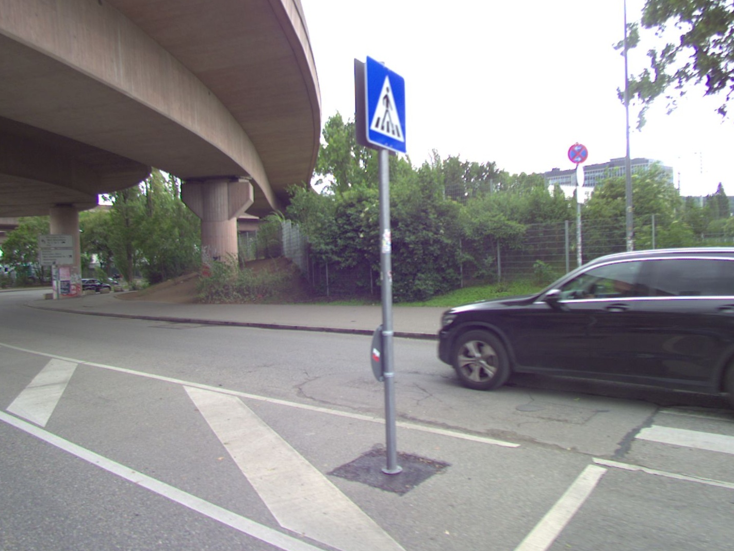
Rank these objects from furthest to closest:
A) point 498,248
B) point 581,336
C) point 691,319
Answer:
point 498,248, point 581,336, point 691,319

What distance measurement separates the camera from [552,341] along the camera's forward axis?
5774 mm

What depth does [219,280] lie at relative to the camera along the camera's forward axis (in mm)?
24286

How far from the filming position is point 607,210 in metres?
17.2

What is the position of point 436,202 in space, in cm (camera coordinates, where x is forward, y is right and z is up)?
(1857, 249, 255)

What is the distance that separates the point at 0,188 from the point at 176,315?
16.6 meters

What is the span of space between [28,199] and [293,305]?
24.2m

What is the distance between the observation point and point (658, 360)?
16.8ft

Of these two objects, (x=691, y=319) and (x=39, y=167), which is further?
(x=39, y=167)

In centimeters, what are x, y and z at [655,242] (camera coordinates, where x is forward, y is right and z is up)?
(1465, 813, 91)

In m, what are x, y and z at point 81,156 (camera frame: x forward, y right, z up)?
(31.63, -17.77, 7.16)

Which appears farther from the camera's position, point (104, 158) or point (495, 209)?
point (104, 158)

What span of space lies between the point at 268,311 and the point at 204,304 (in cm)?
648

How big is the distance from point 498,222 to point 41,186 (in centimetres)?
2537

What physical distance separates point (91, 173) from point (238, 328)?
28650mm

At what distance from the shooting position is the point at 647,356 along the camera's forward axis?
5205 millimetres

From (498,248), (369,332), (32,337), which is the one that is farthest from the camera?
(498,248)

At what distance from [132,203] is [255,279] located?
40686mm

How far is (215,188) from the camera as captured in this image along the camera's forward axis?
2787 cm

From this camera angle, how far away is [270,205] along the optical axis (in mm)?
48850

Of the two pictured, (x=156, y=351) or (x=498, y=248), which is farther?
(x=498, y=248)

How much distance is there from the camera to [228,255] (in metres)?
28.3

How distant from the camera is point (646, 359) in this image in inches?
204
